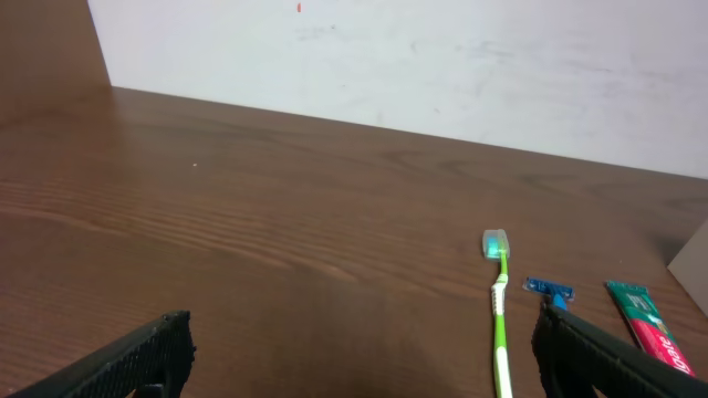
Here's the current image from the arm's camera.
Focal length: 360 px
Would nudging the camera rightward bring the toothpaste tube closer to the middle of the view? Yes
Does the toothpaste tube lie within pixel columns width / 2 to width? Yes
